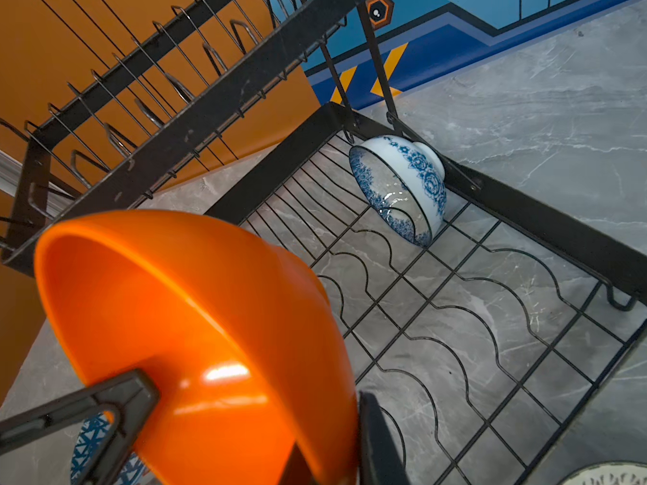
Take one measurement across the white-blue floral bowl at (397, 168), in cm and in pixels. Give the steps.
True size ≈ 9.6 cm
Opposite edges: (367, 140), (442, 223)
Size in the image = √((442 - 367)² + (223 - 140)²) = 112 px
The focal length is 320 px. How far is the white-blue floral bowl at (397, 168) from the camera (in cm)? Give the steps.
Distance = focal length × true size / size in the image = 320 × 9.6 / 112 = 27.4 cm
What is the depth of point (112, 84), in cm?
30.7
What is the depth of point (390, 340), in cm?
31.5
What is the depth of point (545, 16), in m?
0.468
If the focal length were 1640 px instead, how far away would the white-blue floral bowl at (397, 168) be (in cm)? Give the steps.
Distance = focal length × true size / size in the image = 1640 × 9.6 / 112 = 140.6 cm
